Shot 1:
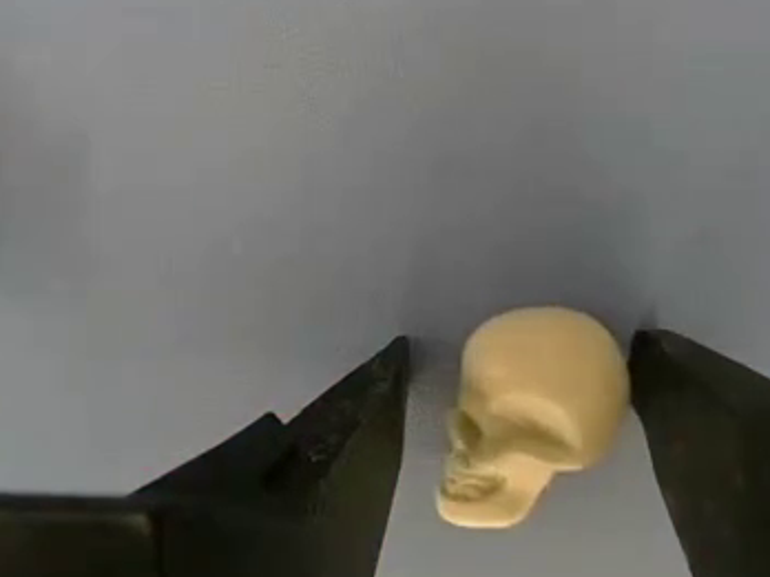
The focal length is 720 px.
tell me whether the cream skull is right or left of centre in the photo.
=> right
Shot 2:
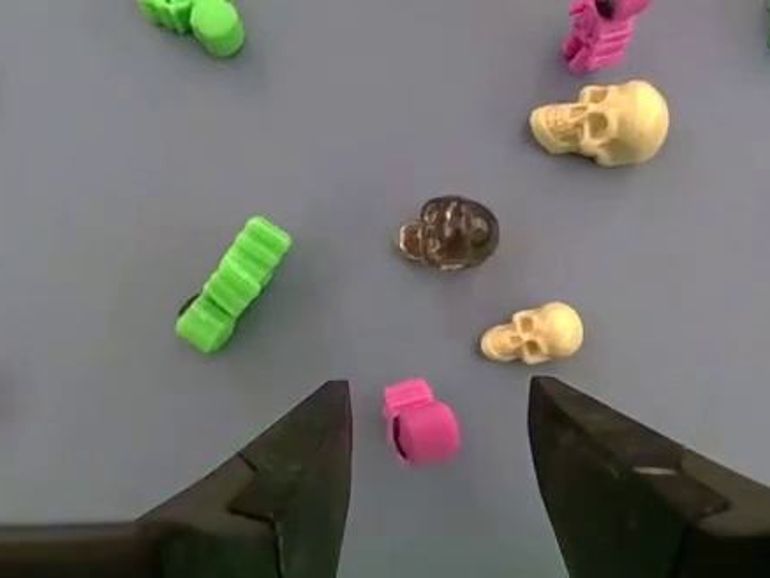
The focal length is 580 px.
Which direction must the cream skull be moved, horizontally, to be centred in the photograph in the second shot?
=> left
